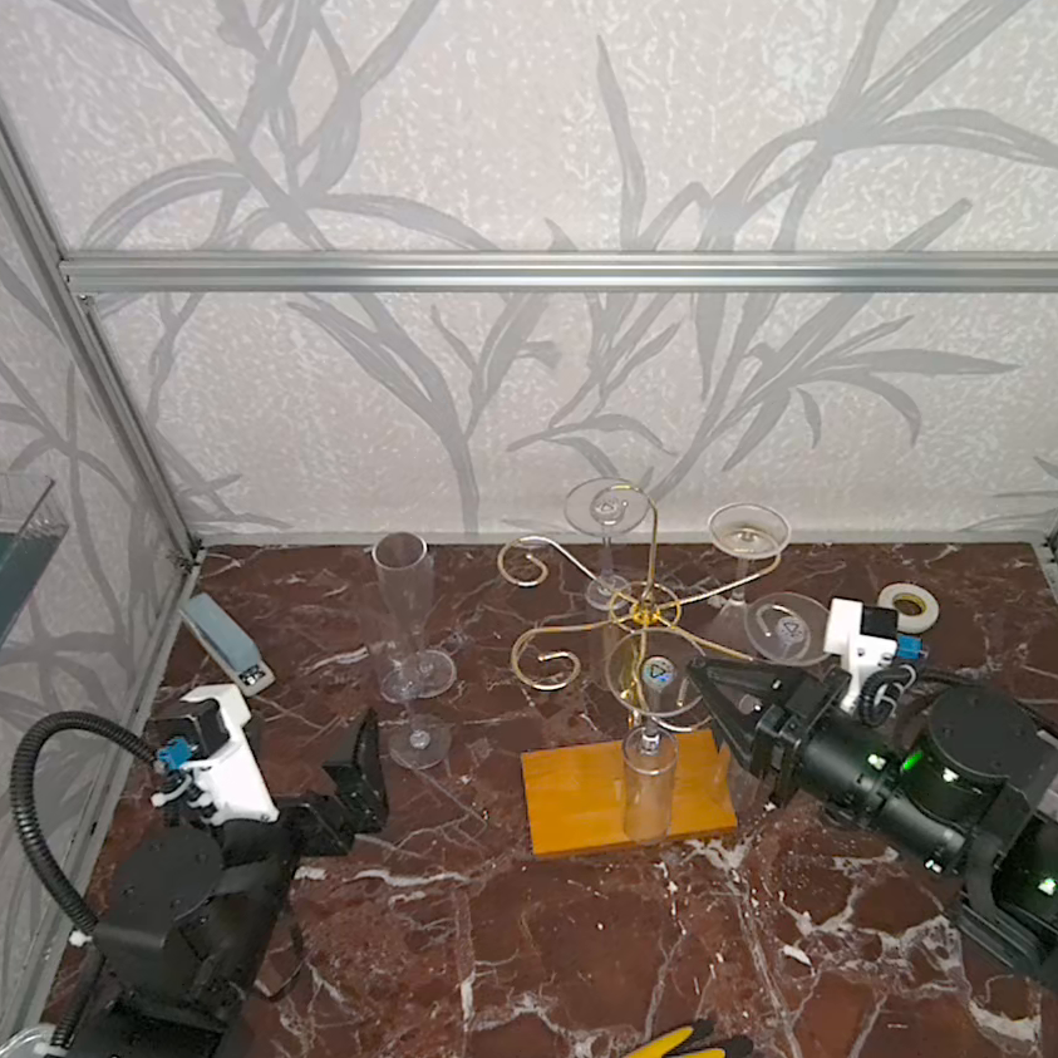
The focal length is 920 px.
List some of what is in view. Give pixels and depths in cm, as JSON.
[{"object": "clear wine glass", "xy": [608, 510], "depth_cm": 78.8}]
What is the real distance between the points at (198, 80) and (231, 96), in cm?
2.9
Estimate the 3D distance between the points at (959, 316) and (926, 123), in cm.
23.0
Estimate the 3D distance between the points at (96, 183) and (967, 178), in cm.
86.0
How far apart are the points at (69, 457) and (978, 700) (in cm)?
97.0
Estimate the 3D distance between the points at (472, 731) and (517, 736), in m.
0.053
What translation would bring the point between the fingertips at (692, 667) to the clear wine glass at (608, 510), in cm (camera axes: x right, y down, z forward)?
-5.5, -12.7, 14.5
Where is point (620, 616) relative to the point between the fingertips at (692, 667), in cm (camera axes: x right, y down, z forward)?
-4.6, -3.5, 9.4
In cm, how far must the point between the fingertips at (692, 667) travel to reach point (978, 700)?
19.7
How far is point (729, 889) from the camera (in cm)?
92.8
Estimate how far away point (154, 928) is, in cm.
47.5
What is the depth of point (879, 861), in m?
0.952
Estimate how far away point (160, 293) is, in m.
1.003
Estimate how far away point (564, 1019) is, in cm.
85.0
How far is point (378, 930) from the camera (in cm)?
90.4
